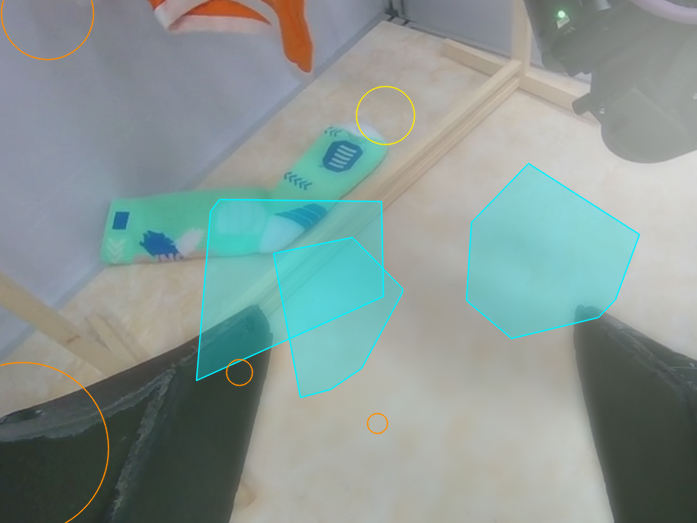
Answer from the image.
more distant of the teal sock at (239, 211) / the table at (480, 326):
teal sock
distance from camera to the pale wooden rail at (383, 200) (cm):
61
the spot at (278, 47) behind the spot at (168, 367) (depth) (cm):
65
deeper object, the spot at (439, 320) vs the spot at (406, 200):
spot at (406, 200)
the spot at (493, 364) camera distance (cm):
49
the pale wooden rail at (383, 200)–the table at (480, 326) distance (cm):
19
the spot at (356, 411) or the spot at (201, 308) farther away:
spot at (201, 308)
